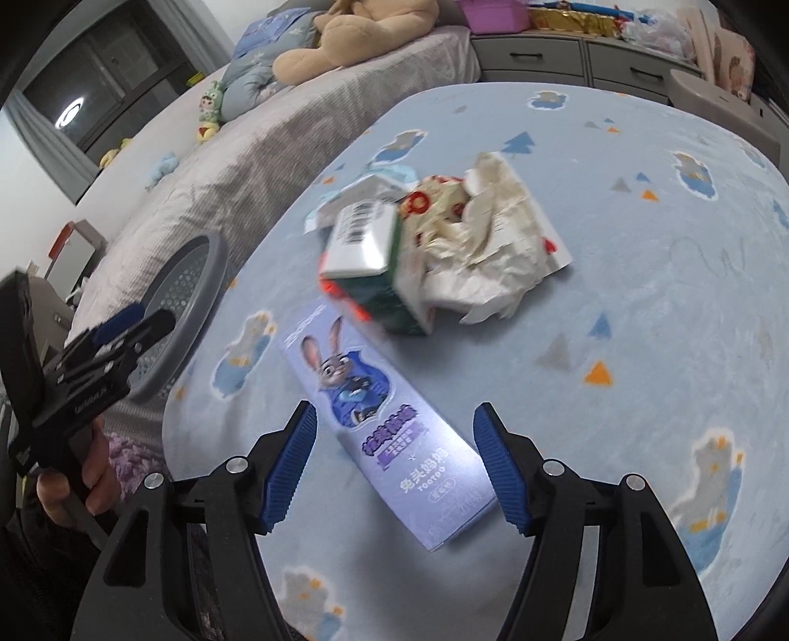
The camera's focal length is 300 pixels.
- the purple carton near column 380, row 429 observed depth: 5.1 in
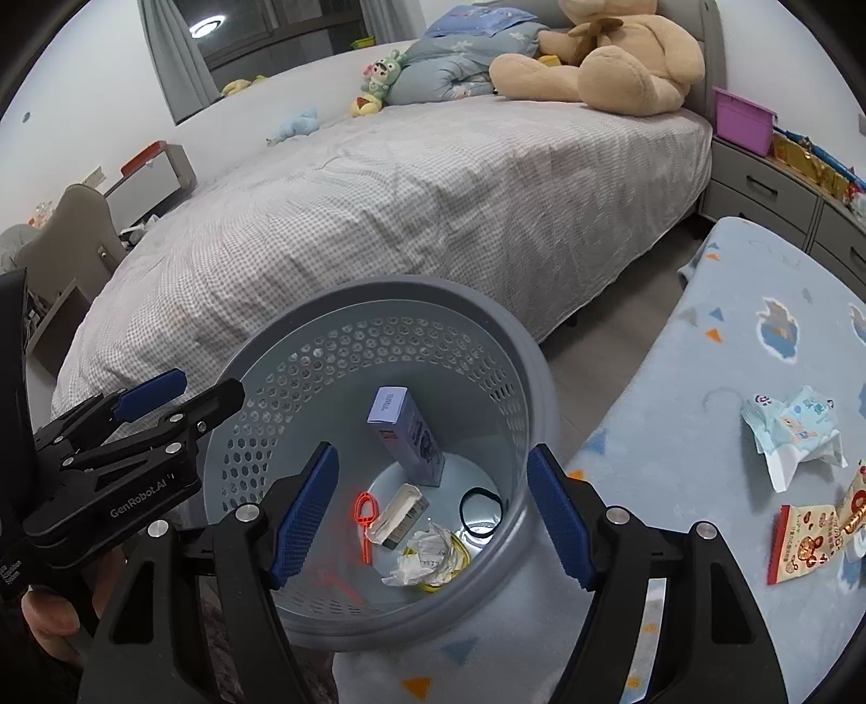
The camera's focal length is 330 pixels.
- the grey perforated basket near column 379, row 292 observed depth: 10.6 in
